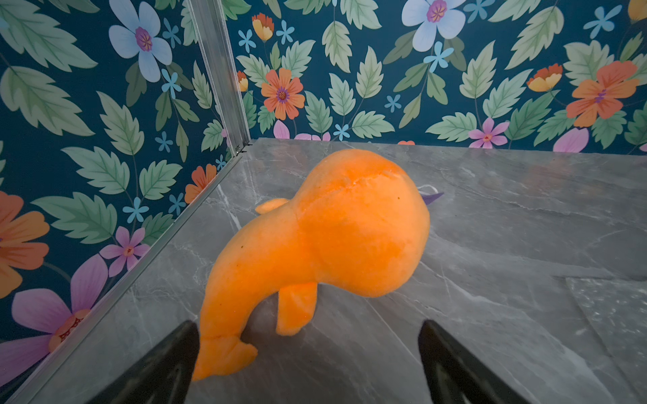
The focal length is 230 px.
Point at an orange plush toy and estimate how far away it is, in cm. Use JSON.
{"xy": [347, 236], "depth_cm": 16.1}
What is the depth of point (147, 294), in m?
0.228
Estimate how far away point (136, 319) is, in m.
0.208
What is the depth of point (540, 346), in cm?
17.0
